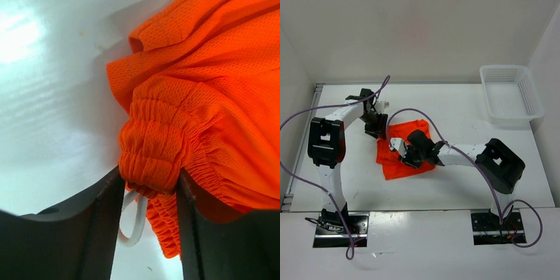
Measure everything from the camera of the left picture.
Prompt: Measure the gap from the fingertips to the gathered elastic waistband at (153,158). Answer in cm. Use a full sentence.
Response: The distance from the fingertips to the gathered elastic waistband at (153,158) is 2cm.

